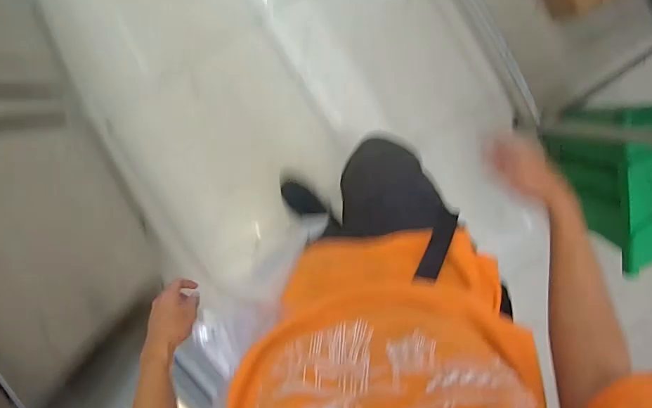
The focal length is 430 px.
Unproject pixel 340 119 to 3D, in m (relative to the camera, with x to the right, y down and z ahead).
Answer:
(0.043, -0.250, 1.268)

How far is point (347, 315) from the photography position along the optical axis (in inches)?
14.73

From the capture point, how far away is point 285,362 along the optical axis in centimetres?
34.7

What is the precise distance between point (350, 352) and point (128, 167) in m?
1.211

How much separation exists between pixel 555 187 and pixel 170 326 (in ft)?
1.748

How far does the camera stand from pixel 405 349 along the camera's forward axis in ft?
0.982

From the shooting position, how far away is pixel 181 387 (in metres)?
1.159

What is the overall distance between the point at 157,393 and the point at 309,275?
0.243m

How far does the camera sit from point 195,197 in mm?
1318

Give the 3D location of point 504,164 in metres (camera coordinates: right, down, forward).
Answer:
(0.244, -0.054, 0.552)

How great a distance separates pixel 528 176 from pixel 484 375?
12.76 inches

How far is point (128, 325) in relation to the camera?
0.926 meters

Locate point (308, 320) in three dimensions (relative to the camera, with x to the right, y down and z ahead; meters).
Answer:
(-0.016, 0.106, 0.383)

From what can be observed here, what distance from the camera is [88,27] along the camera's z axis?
49.44 inches

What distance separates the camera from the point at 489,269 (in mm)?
457

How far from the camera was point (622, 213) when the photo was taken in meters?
0.861
